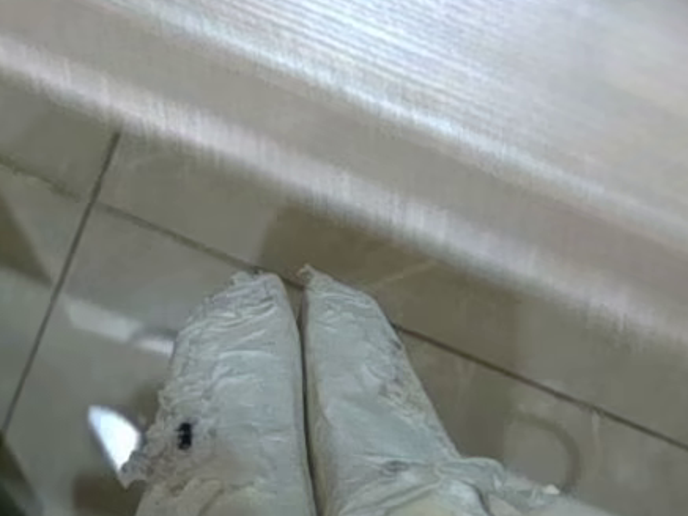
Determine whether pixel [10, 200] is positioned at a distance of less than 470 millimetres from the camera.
nope

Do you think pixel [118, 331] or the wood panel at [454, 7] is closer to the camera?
the wood panel at [454, 7]

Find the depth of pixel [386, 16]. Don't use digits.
three hundred seventy-eight millimetres

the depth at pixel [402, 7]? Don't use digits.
three hundred seventy-nine millimetres

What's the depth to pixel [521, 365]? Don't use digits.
six hundred forty-six millimetres

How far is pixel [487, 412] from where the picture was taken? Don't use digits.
six hundred forty-five millimetres

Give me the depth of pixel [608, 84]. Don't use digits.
three hundred eighty-six millimetres

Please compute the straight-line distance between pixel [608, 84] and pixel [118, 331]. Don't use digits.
three hundred forty-eight millimetres

